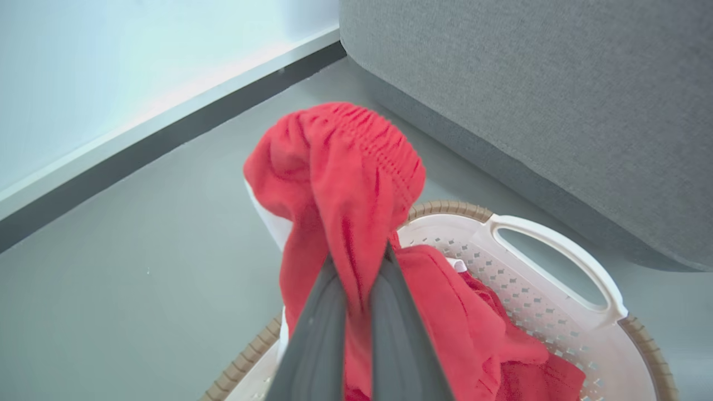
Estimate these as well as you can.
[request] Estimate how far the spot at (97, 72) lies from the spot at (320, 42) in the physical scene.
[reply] 343mm
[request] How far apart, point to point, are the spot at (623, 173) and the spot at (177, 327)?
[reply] 493mm
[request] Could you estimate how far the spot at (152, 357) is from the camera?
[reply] 286mm
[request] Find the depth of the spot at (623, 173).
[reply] 245mm
